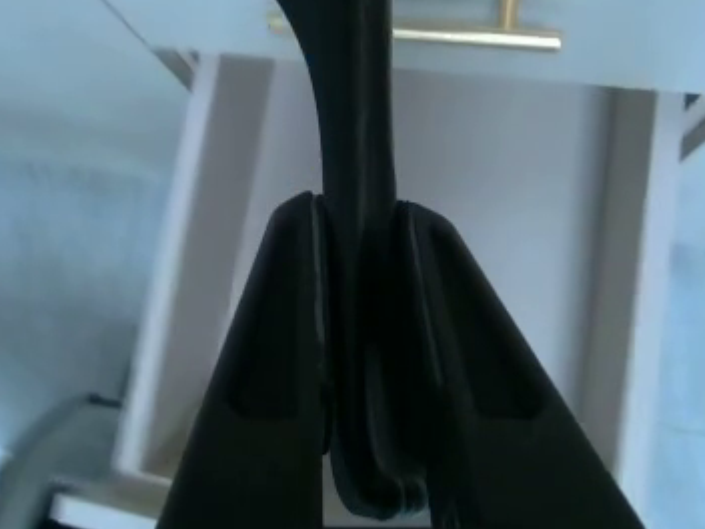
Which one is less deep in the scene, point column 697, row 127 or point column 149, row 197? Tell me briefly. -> Point column 697, row 127.
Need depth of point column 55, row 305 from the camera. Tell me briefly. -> Maybe 1070 millimetres.
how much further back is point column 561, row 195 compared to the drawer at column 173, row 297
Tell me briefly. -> Looks like 129 millimetres.
